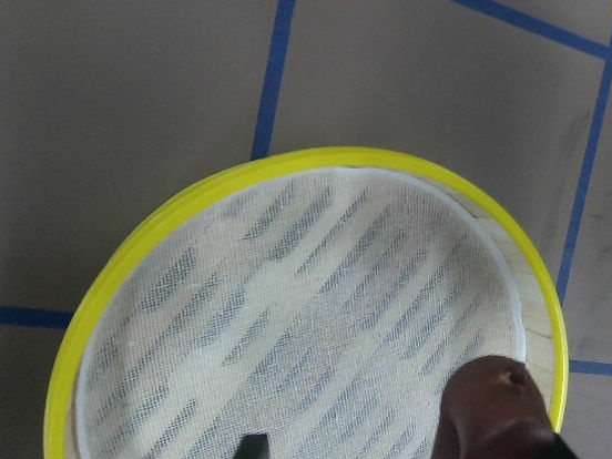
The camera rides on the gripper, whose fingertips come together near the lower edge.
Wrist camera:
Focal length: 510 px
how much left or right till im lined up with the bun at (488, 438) 2.1 cm right
